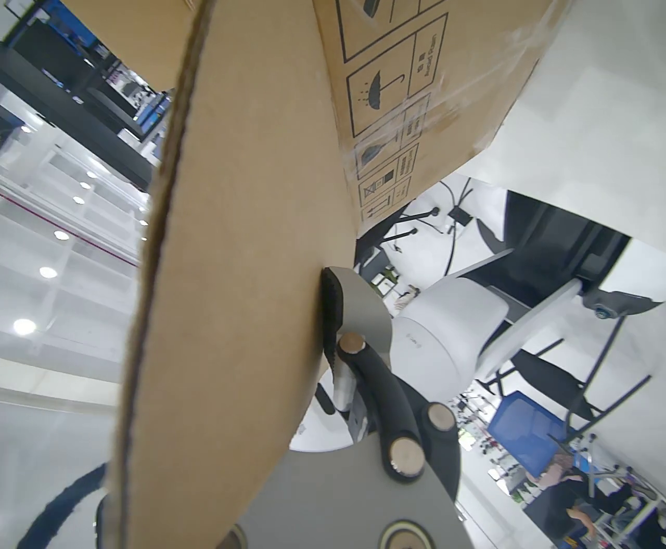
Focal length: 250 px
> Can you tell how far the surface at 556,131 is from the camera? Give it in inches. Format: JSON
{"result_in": 8.5}
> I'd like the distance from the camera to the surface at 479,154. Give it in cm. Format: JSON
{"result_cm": 31.9}
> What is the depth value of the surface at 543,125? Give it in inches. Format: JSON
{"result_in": 8.8}
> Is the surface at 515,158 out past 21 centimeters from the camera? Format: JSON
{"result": true}
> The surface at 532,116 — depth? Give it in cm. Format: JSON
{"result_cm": 22.6}
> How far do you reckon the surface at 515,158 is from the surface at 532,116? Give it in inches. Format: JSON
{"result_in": 2.4}
